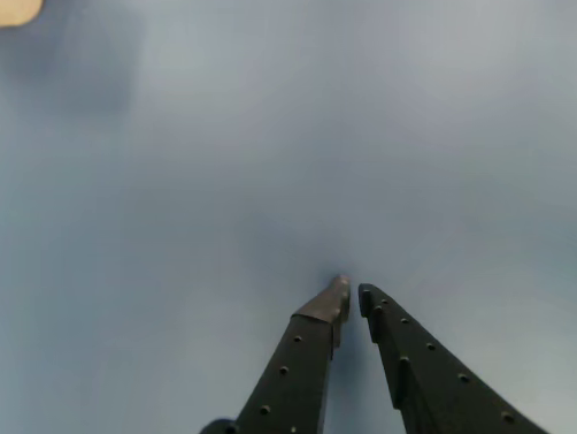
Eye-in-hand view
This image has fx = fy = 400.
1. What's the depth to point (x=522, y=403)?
13.0 centimeters.
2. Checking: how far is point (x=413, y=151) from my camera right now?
15.8 centimeters.
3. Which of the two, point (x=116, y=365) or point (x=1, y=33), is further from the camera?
Point (x=1, y=33).
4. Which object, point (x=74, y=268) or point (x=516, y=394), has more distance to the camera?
Point (x=74, y=268).
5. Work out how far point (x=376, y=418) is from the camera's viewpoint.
13.6 centimeters.
